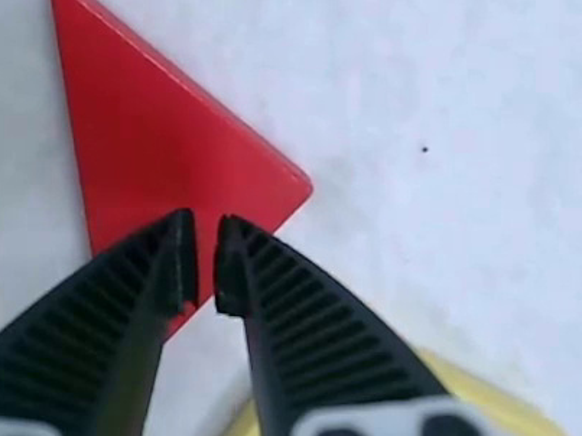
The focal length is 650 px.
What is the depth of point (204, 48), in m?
0.14
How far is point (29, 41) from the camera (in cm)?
13.6
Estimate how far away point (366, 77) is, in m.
0.14
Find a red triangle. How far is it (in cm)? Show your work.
Pixel: (142, 111)
Endpoints: (84, 203), (187, 77)
Size in the image = √((187 − 84)² + (203 − 77)²) = 163 px
Actual size ≈ 3.5 cm
Depth = focal length × actual size / size in the image = 650 × 3.5 / 163 = 14.0 cm
